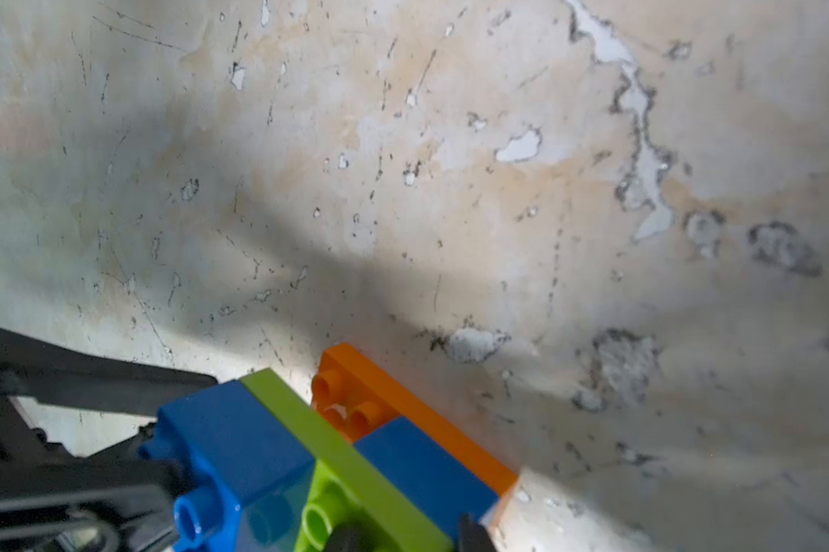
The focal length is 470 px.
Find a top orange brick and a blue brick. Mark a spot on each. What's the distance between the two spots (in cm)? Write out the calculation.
Top orange brick: at (358, 398), depth ~ 12.5 cm
Blue brick: at (248, 464), depth ~ 9.5 cm
Gap in the image plane ~ 2.1 cm
Depth gap = 12.5 - 9.5 = 3.0 cm
Distance = sqrt(gap in the image plane**2 + depth gap**2) = sqrt(2.1**2 + 3.0**2) = 3.7 cm
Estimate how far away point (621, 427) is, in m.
0.094
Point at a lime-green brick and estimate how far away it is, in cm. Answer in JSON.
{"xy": [409, 550], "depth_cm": 8.4}
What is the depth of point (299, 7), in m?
0.133
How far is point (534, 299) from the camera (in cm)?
10.2
